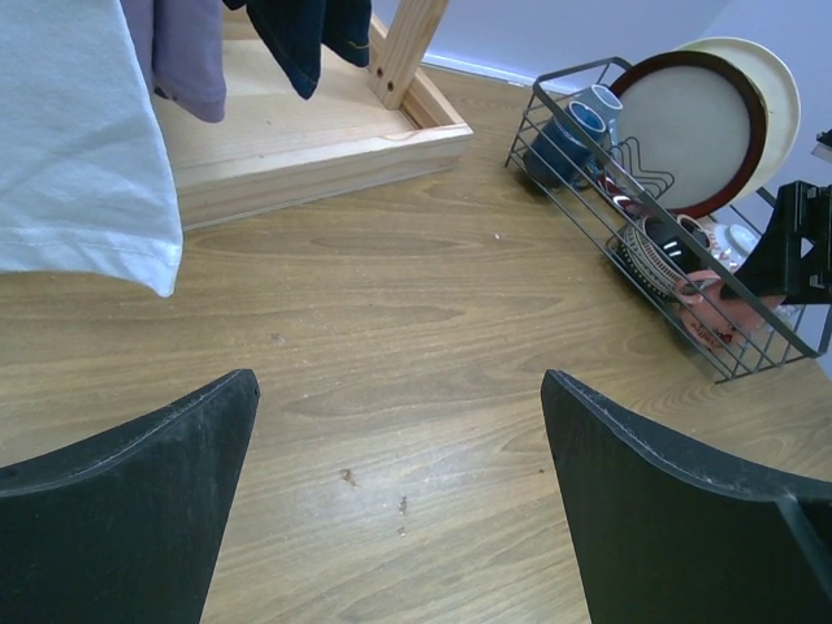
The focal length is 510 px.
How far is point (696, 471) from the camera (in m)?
0.075
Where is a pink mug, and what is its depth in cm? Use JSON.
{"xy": [711, 325], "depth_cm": 55.4}
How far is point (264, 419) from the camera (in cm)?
34.7
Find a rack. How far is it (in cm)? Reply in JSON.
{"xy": [356, 126], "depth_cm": 54.5}
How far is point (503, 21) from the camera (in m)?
0.721
